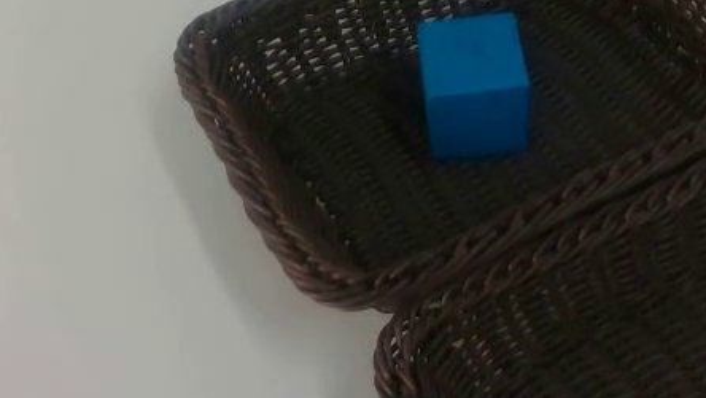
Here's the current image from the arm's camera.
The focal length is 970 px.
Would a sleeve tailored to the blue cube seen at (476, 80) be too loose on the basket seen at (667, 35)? no
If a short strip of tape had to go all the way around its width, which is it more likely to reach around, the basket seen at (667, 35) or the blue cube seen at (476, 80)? the blue cube
